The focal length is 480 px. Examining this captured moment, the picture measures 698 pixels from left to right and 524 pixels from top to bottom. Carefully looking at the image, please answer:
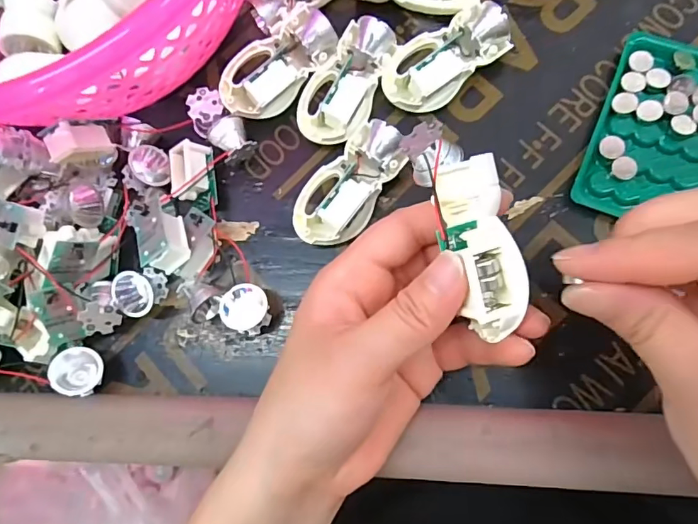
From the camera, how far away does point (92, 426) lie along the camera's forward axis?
240 mm

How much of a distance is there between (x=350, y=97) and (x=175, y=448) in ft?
0.626

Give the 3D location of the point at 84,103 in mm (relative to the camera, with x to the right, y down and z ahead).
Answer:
(-115, -69, 211)

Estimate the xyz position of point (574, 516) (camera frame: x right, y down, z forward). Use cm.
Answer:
(13.3, 15.1, 28.6)

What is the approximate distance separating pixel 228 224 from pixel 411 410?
13.4 cm

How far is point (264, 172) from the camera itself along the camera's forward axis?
0.262m

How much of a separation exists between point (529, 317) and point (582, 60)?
156 millimetres

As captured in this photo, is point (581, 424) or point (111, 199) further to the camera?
point (111, 199)

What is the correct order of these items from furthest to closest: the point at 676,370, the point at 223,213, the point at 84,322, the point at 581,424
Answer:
the point at 223,213
the point at 84,322
the point at 581,424
the point at 676,370

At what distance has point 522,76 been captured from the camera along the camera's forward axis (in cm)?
25.4

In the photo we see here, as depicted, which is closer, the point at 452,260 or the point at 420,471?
the point at 452,260

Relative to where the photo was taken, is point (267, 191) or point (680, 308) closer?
point (680, 308)

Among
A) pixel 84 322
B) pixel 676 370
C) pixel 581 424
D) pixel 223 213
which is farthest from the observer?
pixel 223 213

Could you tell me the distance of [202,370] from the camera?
0.804ft

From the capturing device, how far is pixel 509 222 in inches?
9.49

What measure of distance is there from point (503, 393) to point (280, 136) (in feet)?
0.575

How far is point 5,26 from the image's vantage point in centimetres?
26.0

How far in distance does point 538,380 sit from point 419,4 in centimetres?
19.8

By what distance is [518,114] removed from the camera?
25.1cm

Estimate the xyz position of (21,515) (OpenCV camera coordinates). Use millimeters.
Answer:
(-390, 301, 574)

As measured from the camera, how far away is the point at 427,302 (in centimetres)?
16.8

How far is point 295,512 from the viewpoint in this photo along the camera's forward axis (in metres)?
0.187

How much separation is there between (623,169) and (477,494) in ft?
0.674
